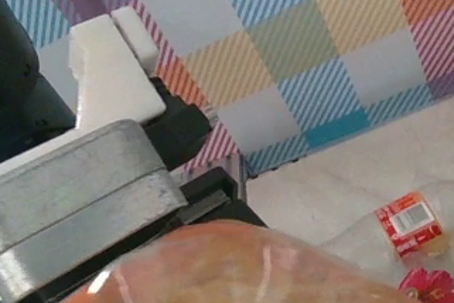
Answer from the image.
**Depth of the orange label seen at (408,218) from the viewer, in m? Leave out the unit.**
0.482

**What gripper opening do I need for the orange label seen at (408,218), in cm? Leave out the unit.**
4.3

